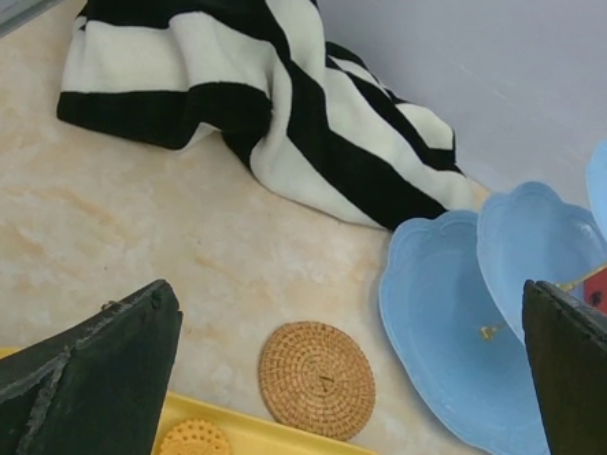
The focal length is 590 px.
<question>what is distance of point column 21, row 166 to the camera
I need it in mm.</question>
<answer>I'd say 451 mm.</answer>
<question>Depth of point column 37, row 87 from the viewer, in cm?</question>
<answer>About 49.5 cm from the camera.</answer>
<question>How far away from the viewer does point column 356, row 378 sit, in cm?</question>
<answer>47.6 cm or so.</answer>
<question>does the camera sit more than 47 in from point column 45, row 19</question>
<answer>No.</answer>
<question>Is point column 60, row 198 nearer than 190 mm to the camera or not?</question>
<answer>No.</answer>
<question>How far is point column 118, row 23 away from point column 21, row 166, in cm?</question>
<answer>Roughly 13.6 cm.</answer>
